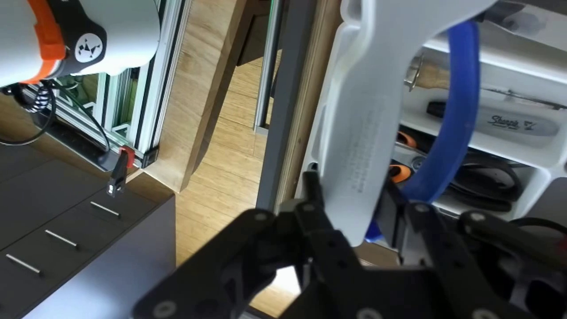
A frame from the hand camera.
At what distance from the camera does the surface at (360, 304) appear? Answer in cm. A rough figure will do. The surface at (360, 304) sits about 7 cm away.
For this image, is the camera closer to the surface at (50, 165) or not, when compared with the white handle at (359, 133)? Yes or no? no
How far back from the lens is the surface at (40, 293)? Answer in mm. Looks like 1202 mm.
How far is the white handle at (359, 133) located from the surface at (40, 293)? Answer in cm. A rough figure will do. approx 150 cm
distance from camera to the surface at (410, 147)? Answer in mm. About 390 mm from the camera.
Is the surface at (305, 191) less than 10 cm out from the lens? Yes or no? no
